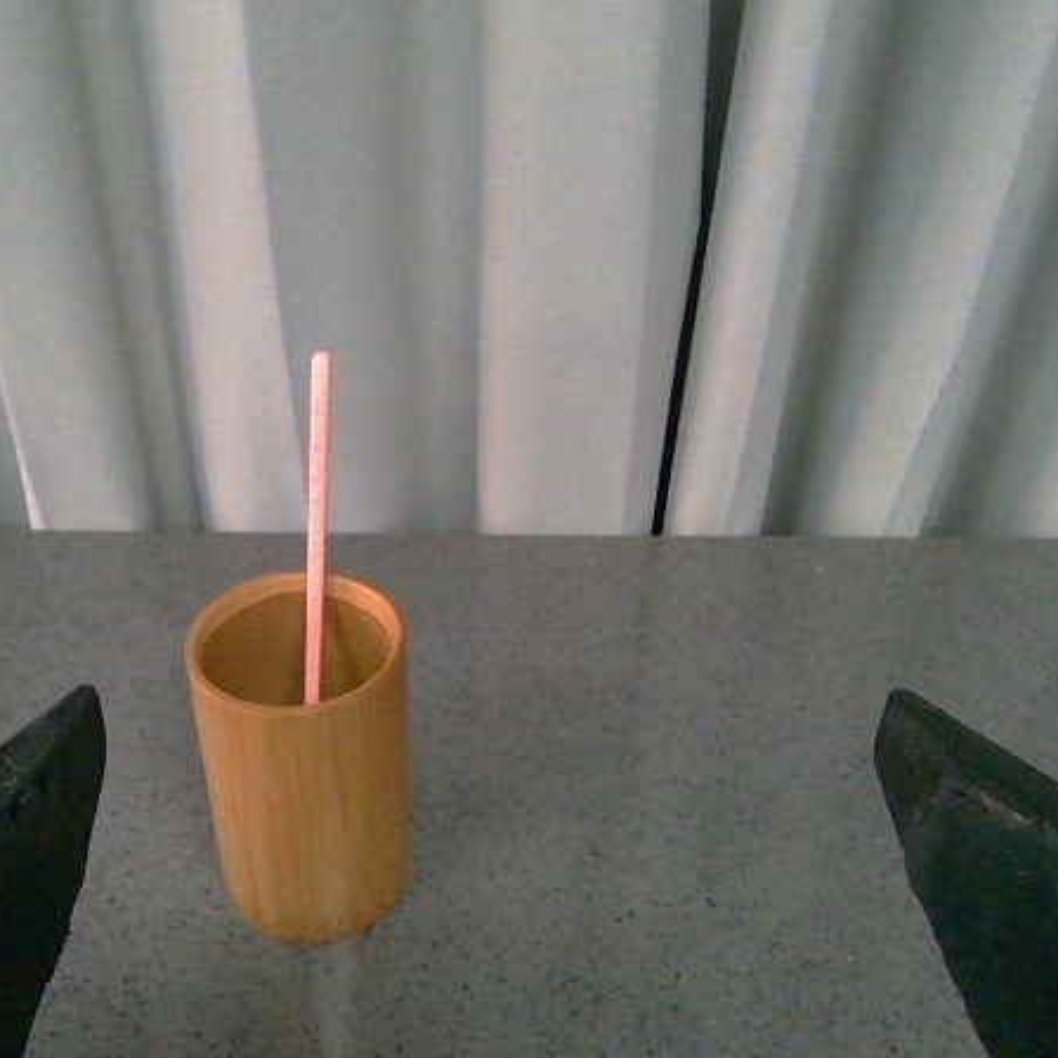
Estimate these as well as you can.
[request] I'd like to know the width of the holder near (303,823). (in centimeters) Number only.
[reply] 7.5
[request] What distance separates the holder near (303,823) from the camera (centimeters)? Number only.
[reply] 34.0
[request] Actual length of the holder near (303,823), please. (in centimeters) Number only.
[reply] 14.6
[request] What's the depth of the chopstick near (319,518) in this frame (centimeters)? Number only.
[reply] 37.0
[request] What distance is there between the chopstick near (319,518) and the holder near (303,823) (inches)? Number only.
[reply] 4.5
